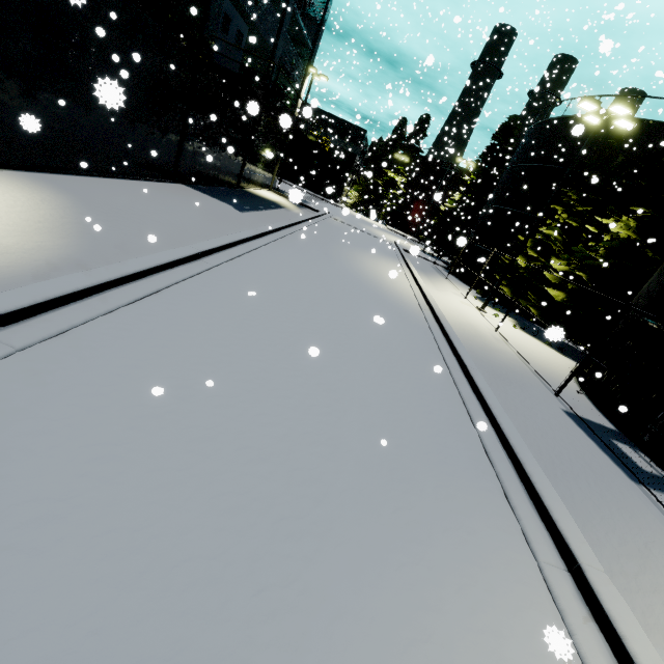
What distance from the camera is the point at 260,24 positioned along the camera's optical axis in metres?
17.4

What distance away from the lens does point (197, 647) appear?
2203mm

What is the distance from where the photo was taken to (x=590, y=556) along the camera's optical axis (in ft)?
13.3

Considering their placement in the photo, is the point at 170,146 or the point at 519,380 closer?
the point at 519,380

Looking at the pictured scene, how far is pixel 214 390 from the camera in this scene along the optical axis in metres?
4.43

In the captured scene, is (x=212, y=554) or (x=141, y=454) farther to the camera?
(x=141, y=454)

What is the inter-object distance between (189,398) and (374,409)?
2.90 m

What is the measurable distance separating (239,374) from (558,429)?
764 centimetres

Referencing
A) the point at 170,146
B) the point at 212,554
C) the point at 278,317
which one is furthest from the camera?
the point at 170,146

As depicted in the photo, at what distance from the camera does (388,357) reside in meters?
7.77

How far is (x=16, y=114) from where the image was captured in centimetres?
802

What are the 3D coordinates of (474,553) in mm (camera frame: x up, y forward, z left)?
(-2529, 3791, -1629)

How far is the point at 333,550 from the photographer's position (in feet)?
10.4

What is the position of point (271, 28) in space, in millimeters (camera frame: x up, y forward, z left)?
(16982, 18578, 3396)

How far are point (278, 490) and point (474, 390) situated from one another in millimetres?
5756

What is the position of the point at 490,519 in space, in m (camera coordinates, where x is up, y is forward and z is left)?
(-2.46, 4.36, -2.08)

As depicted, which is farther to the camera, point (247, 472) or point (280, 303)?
point (280, 303)

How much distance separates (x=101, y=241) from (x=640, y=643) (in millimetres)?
10680

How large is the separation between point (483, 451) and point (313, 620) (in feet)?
13.9

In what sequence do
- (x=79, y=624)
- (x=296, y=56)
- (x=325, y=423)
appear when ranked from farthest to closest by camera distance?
(x=296, y=56) → (x=325, y=423) → (x=79, y=624)

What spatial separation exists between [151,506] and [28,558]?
0.79 meters

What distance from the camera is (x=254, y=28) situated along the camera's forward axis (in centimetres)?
1695

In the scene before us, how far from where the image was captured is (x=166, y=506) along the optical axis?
2.91m
